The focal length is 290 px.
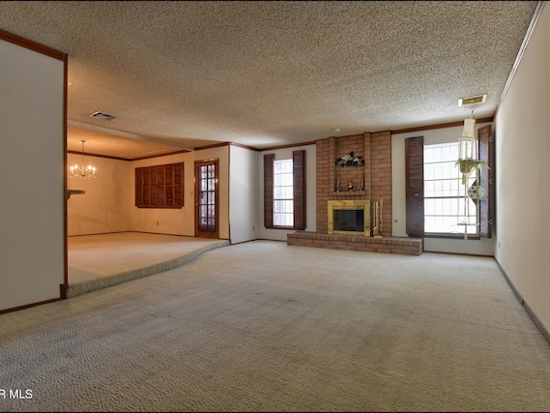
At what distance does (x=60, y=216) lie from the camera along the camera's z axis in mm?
2870

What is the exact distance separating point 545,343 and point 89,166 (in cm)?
895

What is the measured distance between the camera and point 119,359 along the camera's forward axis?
5.98 ft

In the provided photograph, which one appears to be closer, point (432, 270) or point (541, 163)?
point (541, 163)

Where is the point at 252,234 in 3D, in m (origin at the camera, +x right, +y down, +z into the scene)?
(-0.60, 0.76, 7.80)

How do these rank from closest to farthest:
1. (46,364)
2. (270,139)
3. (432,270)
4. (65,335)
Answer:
(46,364)
(65,335)
(432,270)
(270,139)

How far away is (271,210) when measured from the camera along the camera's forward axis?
25.2ft

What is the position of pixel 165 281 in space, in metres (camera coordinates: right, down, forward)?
(-1.38, 0.96, 3.66)

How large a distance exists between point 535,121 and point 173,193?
7821 mm

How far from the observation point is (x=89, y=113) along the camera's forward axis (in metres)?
4.73

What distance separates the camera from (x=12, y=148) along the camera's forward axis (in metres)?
2.48

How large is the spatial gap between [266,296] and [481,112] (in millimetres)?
4660

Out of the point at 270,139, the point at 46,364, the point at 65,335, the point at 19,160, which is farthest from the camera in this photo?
the point at 270,139

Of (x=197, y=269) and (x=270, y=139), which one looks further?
(x=270, y=139)

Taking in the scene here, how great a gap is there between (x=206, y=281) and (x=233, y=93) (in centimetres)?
250

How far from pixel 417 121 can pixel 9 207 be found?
5.87 meters

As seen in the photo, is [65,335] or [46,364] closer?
[46,364]

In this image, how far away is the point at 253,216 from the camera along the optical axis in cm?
786

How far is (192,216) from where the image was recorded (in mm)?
7891

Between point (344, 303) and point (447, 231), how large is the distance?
3.87m

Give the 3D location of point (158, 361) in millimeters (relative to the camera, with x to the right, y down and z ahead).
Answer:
(-729, 965, 1801)

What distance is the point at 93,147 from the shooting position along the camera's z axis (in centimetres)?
758

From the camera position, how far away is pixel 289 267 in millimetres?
4434
